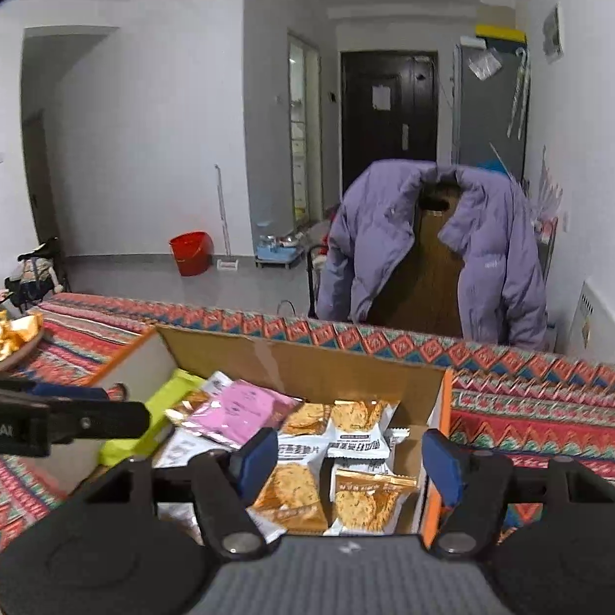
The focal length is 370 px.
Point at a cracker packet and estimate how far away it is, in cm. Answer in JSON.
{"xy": [356, 425], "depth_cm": 31.3}
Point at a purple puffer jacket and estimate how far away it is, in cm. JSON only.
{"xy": [501, 301], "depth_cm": 95.4}
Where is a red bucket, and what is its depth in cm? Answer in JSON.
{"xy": [192, 250], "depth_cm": 260.3}
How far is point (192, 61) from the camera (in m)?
1.903
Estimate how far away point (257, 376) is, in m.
0.371
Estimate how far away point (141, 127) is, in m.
2.265
